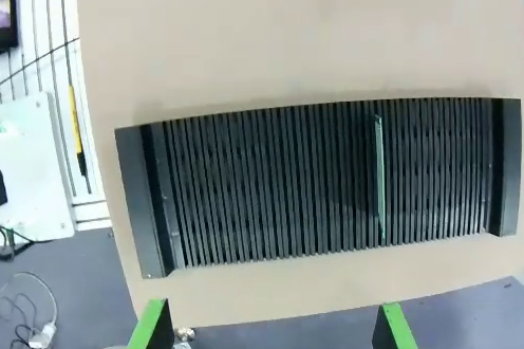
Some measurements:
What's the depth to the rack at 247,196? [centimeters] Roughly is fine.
43
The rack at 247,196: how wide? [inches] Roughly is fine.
7
